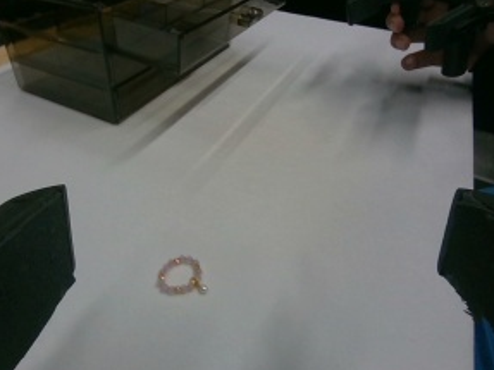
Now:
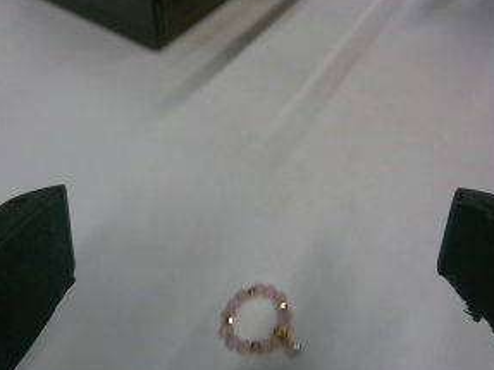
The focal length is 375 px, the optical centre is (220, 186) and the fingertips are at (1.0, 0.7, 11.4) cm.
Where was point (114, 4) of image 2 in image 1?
[84, 95]
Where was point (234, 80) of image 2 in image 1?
[171, 139]
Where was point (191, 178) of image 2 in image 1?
[139, 201]
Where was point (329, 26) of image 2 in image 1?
[239, 102]
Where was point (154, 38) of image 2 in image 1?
[113, 116]
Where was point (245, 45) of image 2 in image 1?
[179, 117]
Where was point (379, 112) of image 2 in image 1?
[270, 154]
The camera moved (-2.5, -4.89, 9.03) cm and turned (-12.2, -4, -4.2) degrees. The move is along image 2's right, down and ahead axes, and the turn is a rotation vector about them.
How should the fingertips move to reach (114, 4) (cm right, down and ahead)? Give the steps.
Match in image 1: (84, 95)
Lens distortion: small
Corrected for the turn = (84, 95) rotated by (12.2, 4, 4.2) degrees = (114, -2)
Parallax in y = -2 - 4 = -6 px, too small to triangulate
Estimated depth ≈ 23.9 cm
Right of the camera = (x - centre x) * depth / focal length = (114 - 220) * 23.9 / 375 = -6.8 cm
Down from the camera = (y - centre y) * depth / focal length = (4 - 186) * 23.9 / 375 = -11.6 cm
From the fingertips = (right, down, depth) - fingertips = (-6.8, -11.6, 23.9) - (1.0, 0.7, 11.4) = (-7.8, -12.3, 12.5) cm
Between the fingers? no
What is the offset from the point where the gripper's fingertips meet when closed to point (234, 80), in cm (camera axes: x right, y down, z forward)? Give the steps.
Match in image 1: (171, 139)
Lens distortion: small
Corrected for the turn = (171, 139) rotated by (12.2, 4, 4.2) degrees = (202, 52)
Parallax in x = 202 - 234 = -32 px
Pixels from centre = 202 - 220 = -18 px
Depth = (focal length * move right - pixels from centre * move ahead) / parallax = (375 * (-2.5) - (-18) * 9.03) / (-32) = (-937.5 - (-162.54)) / (-32) = -774.96 / (-32) = 24.2 cm
Right of the camera = (x - centre x) * depth / focal length = (234 - 220) * 24.2 / 375 = 0.9 cm
Down from the camera = (y - centre y) * depth / focal length = (80 - 186) * 24.2 / 375 = -6.8 cm
From the fingertips = (right, down, depth) - fingertips = (0.9, -6.8, 24.2) - (1.0, 0.7, 11.4) = (-0.1, -7.5, 12.8) cm
Between the fingers? no
